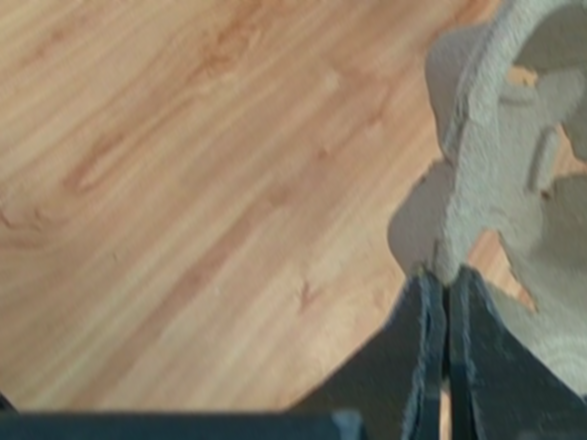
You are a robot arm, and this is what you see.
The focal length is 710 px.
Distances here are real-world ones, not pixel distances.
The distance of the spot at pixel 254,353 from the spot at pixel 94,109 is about 19.2 centimeters.
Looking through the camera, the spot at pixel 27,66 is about 50.2 centimeters away.
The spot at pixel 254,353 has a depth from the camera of 47.9 centimeters.
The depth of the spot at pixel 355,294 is 51.3 centimeters.
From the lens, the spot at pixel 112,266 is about 47.4 centimeters away.
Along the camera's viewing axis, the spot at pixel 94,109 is 50.5 centimeters out.
